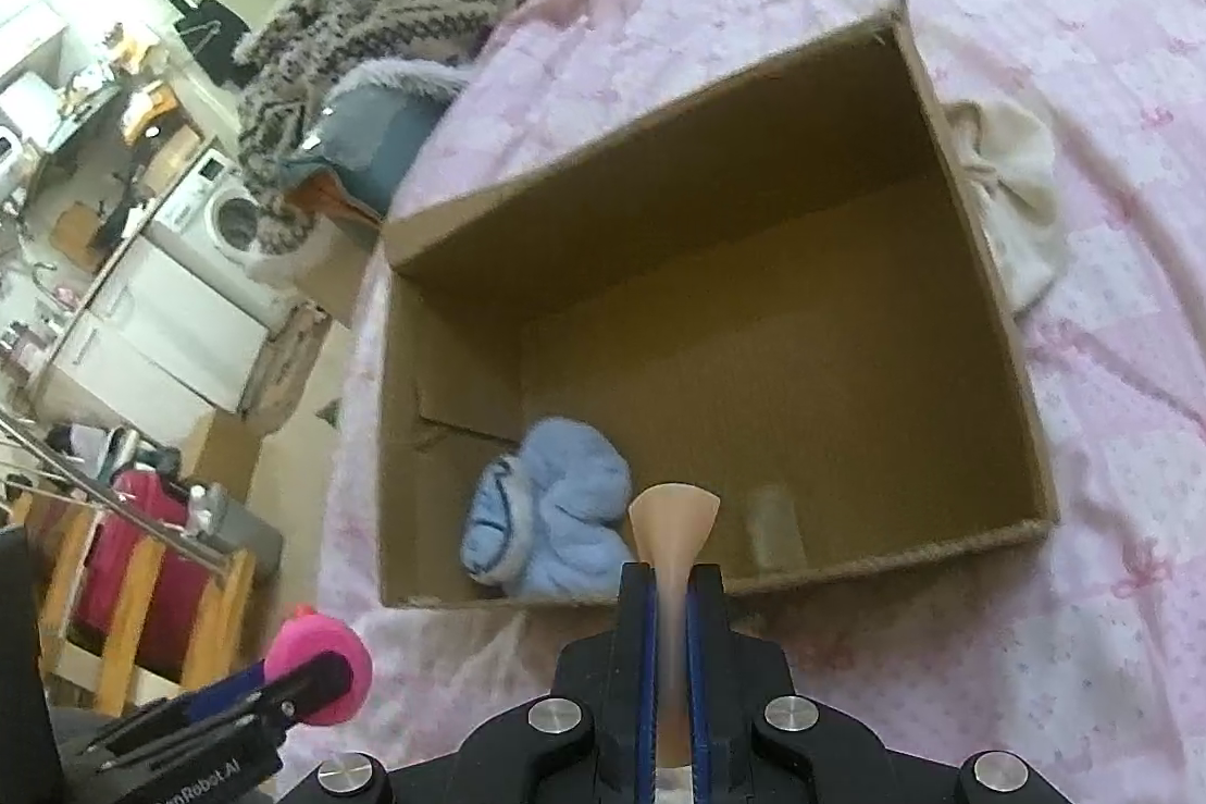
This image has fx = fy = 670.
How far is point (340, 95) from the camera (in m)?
0.627
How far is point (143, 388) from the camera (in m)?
1.912
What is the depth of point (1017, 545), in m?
0.230
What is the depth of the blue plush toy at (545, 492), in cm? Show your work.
True size: about 9.0 cm
Edges: (545, 419), (545, 595)
Size in the image = 595 - 419 = 176 px
Distance from the camera = focal length * true size / size in the image = 670 * 9.0 / 176 = 34.3 cm
